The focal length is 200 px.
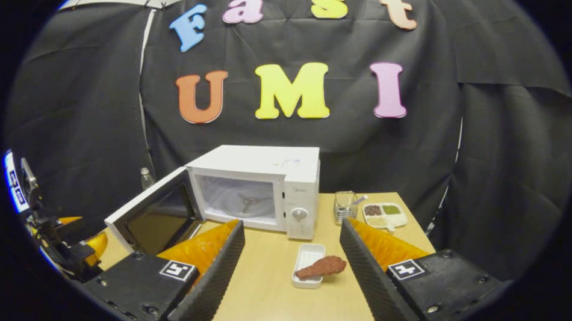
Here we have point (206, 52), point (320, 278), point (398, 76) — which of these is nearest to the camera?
point (320, 278)

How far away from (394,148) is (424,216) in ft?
1.832

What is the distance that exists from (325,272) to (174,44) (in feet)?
4.535

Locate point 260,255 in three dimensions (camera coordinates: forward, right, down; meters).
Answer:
(0.505, -0.075, 0.323)

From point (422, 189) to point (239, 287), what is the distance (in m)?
1.005

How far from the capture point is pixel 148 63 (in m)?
0.840

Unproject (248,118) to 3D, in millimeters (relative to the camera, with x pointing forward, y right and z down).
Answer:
(942, -191, -238)

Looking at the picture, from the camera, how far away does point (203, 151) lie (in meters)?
1.017

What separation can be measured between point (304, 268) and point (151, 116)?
47.98 inches

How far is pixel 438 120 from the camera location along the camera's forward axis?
72.5 centimetres

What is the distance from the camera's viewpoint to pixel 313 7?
674mm

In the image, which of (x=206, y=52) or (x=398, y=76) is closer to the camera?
(x=398, y=76)

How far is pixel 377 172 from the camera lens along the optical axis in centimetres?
89.2

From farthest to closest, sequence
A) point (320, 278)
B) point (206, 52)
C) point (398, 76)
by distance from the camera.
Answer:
point (206, 52), point (398, 76), point (320, 278)

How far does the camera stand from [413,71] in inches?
26.84

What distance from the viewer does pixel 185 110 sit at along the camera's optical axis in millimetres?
944

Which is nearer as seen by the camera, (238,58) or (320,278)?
(320,278)

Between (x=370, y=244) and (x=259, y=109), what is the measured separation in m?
0.915

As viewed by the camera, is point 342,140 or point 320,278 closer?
point 320,278

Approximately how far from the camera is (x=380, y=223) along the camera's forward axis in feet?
1.952

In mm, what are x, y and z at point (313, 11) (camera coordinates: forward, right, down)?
(685, 146, -859)

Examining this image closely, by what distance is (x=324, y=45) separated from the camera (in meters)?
0.768

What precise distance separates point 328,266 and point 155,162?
3.935ft
